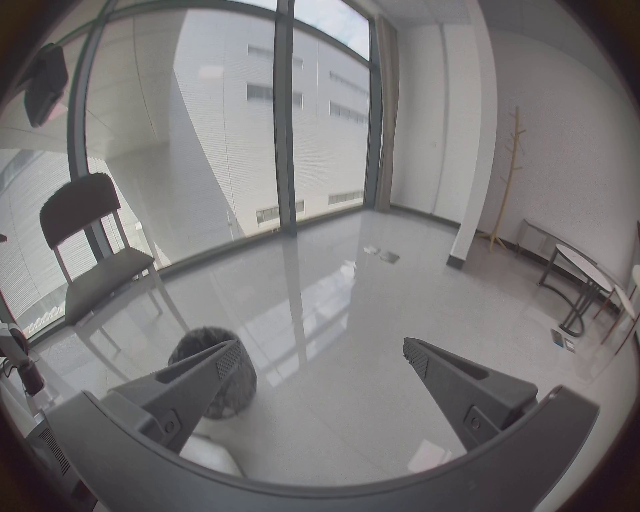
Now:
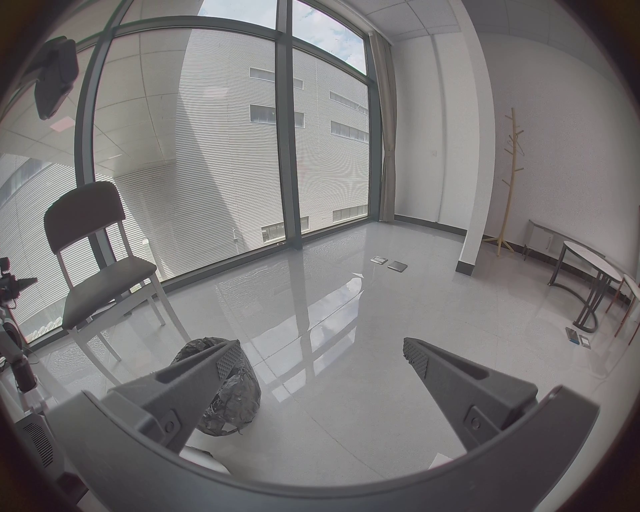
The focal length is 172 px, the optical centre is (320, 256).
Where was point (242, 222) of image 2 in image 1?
[236, 205]
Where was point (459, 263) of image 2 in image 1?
[450, 257]
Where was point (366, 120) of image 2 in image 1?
[367, 104]
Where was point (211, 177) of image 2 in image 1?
[205, 158]
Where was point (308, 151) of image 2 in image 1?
[306, 135]
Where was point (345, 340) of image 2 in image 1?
[337, 327]
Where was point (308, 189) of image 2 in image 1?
[304, 173]
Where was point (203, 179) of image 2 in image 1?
[197, 162]
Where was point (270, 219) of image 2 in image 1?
[265, 203]
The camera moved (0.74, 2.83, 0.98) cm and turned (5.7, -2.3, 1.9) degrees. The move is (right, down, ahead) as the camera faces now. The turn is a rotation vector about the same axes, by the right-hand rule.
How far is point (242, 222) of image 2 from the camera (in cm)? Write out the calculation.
In image 1: (236, 205)
Lens distortion: too large to triangulate
Depth ~ 134.1 cm
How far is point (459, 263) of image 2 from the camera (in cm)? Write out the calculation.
In image 1: (450, 257)
Lens distortion: too large to triangulate
Depth ~ 112.1 cm
